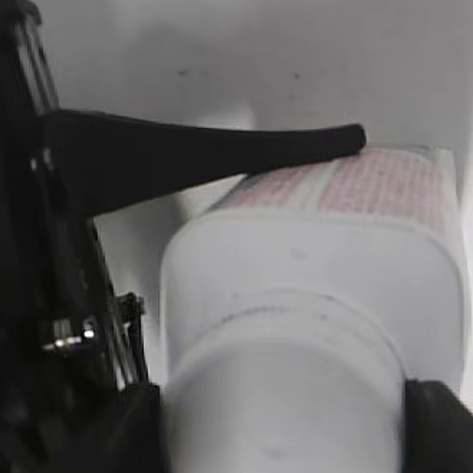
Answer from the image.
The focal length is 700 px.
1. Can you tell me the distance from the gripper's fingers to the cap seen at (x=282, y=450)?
1.9 centimetres
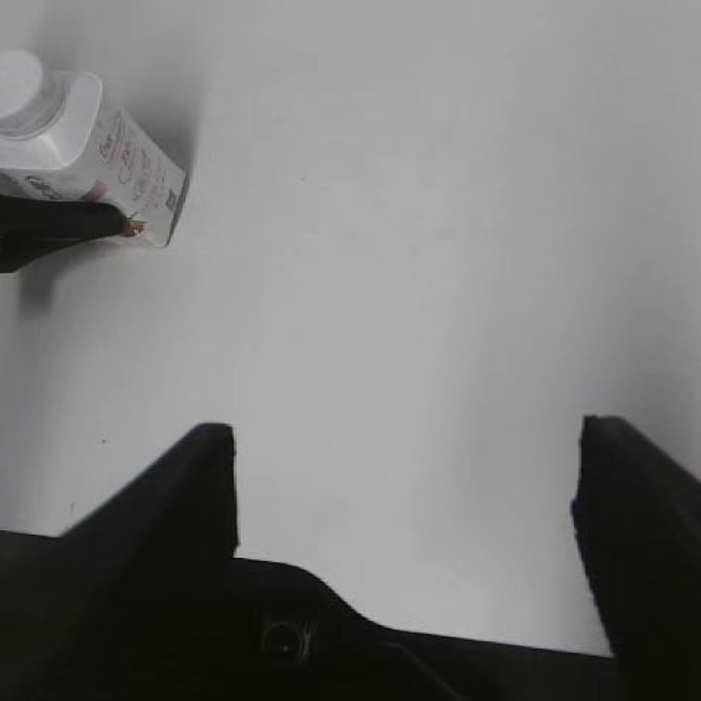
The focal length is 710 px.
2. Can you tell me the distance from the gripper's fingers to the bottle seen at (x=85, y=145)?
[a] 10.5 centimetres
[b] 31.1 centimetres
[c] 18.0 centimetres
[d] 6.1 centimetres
[b]
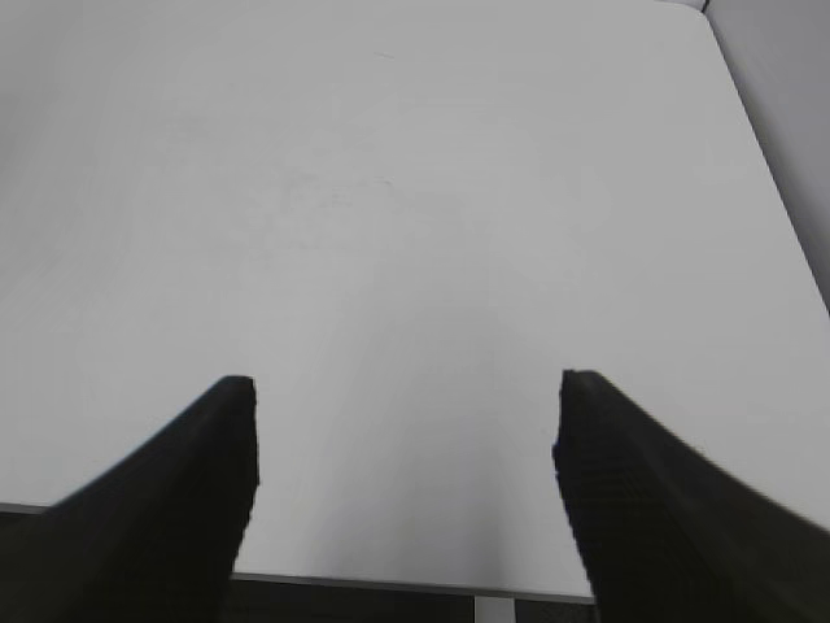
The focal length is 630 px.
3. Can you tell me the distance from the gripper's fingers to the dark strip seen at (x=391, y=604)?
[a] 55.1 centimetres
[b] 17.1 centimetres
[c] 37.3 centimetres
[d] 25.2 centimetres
[d]
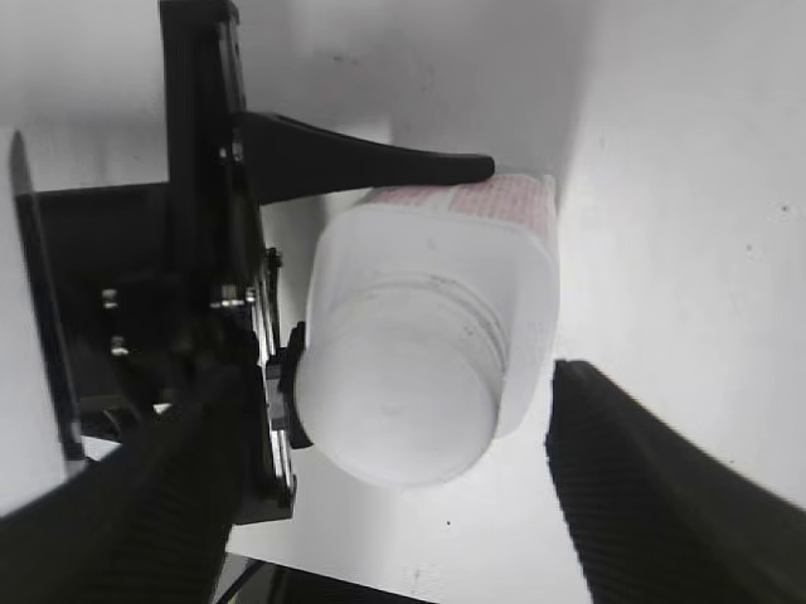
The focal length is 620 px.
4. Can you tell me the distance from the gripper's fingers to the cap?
1.2 centimetres
